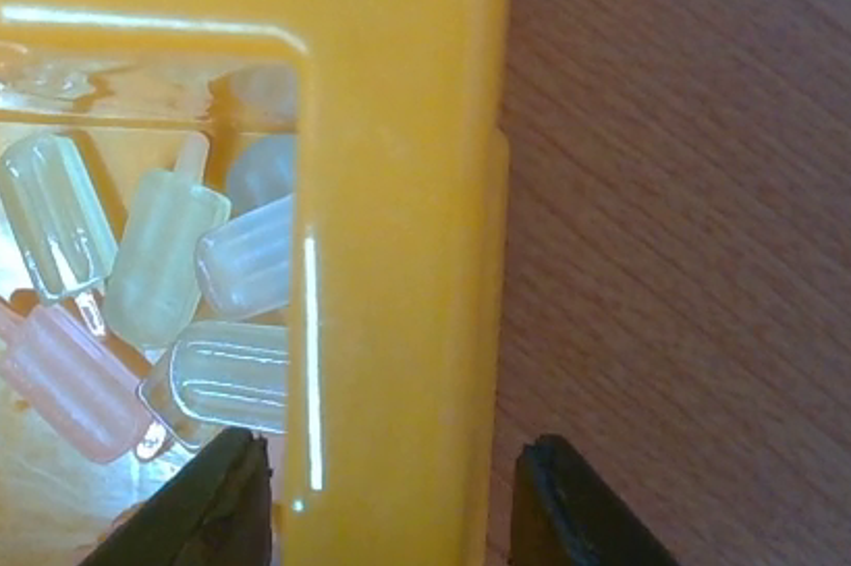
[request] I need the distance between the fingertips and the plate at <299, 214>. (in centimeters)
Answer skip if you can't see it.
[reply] skip
[request] Point to the yellow bin, then give the depth in centimeters. Answer skip if you can't see it.
[reply] <399, 110>, 4.7 cm
